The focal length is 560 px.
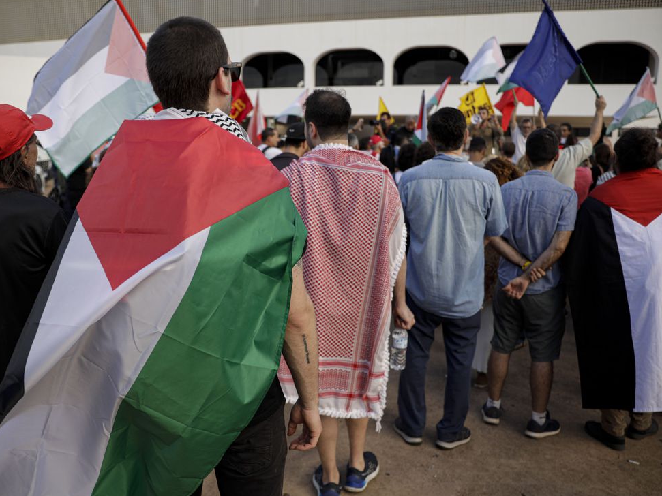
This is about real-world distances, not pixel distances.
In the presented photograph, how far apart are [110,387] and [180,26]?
104 centimetres

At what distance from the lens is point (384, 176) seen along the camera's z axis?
2856mm

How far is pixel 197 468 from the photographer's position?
152cm

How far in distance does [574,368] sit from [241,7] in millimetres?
29890

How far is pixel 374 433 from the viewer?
3915 millimetres

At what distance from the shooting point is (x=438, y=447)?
3710 millimetres

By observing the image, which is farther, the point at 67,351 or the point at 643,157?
the point at 643,157

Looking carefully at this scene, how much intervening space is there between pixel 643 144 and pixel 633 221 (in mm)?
481

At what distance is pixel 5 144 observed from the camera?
222cm

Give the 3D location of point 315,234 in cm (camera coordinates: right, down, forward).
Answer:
(-8, -7, 280)

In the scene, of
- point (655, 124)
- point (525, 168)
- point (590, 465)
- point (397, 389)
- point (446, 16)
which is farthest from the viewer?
point (446, 16)

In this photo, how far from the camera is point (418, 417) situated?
3726mm

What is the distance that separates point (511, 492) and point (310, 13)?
29.8 m

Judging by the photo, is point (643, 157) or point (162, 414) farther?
point (643, 157)

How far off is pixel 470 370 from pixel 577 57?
345 cm

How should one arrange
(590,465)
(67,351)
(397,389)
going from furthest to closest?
1. (397,389)
2. (590,465)
3. (67,351)

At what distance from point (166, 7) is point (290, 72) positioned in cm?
763

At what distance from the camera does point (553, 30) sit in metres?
5.70

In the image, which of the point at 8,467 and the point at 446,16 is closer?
the point at 8,467

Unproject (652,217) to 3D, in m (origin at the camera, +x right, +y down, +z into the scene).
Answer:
(2.01, -0.19, 3.51)

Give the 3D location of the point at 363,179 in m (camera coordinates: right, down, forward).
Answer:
(0.17, -0.35, 2.82)

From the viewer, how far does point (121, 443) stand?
156cm

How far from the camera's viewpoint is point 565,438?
3.85 m
